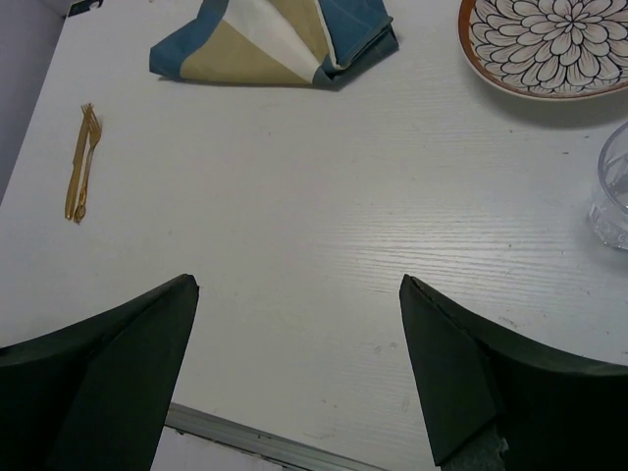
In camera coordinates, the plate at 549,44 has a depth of 37.1 cm.
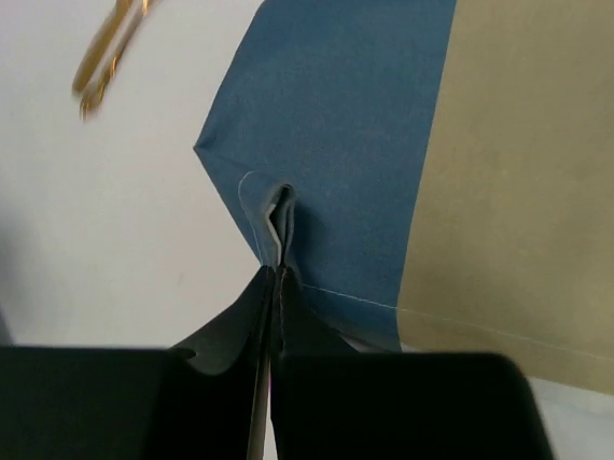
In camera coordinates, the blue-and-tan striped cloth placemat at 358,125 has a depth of 23.6 cm.
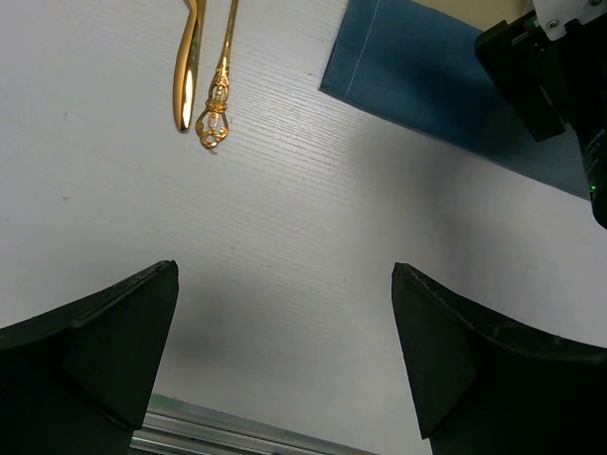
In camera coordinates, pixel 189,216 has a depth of 31.5 cm.
